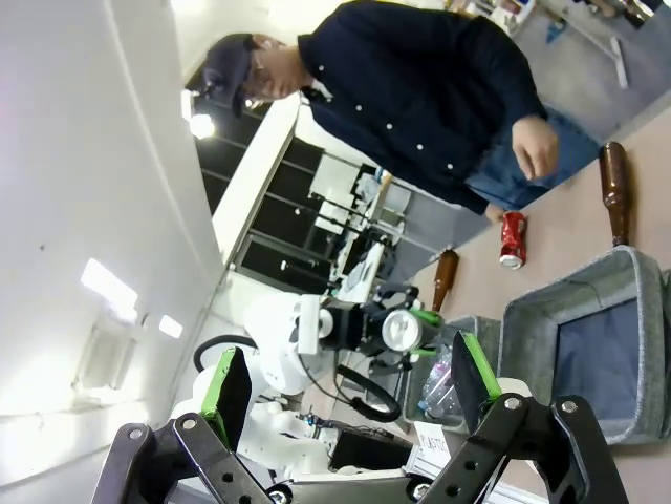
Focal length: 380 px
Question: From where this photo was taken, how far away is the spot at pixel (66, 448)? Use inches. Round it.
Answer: Maybe 83 in.

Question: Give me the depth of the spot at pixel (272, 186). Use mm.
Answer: Maybe 6007 mm.

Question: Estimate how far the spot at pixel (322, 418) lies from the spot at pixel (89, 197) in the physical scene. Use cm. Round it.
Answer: I get 189 cm.

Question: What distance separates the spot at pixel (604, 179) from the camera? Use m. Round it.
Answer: 0.51 m from the camera.

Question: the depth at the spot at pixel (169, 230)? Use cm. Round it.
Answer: 335 cm.

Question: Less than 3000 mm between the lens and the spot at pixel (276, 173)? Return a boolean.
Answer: False

